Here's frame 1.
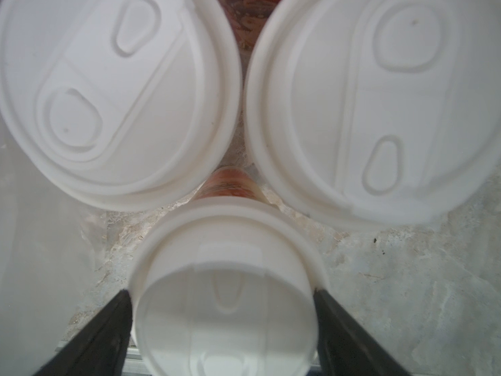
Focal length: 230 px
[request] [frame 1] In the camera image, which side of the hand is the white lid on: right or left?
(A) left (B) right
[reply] (A)
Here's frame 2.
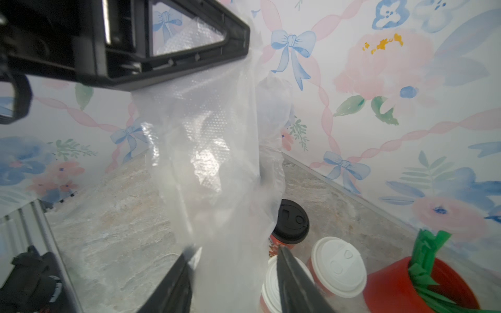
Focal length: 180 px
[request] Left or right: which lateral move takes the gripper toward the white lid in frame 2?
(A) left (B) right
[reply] (B)
